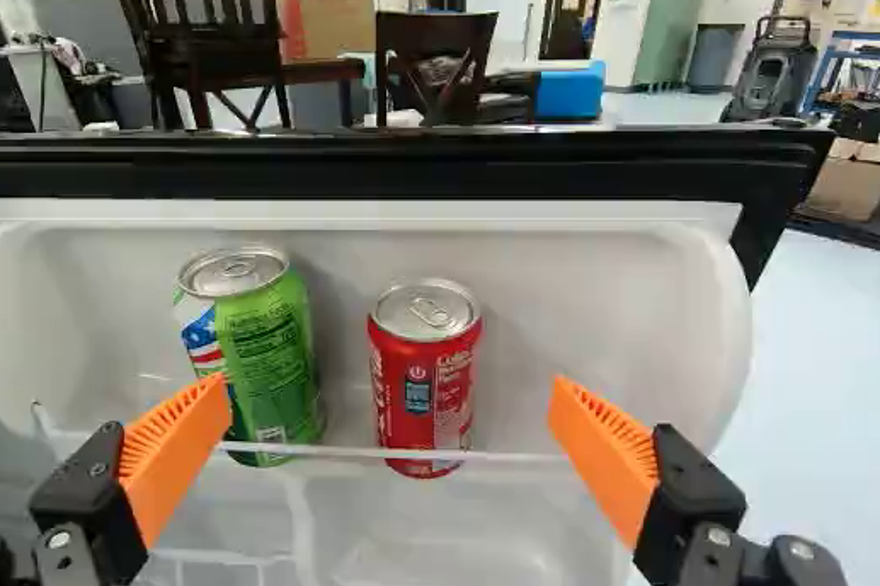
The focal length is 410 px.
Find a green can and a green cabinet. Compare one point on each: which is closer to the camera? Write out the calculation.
Green can: at (252, 351), depth ≈ 19.0 cm
Green cabinet: at (676, 11), depth ≈ 537.8 cm
Comparison: 19.0 < 537.8
Closer to the camera: green can
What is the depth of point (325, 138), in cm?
20.2
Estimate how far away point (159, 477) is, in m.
0.126
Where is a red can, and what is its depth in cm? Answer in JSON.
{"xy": [422, 380], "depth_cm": 18.9}
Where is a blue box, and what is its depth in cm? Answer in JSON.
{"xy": [572, 91], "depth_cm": 335.0}
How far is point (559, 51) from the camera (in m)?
6.309
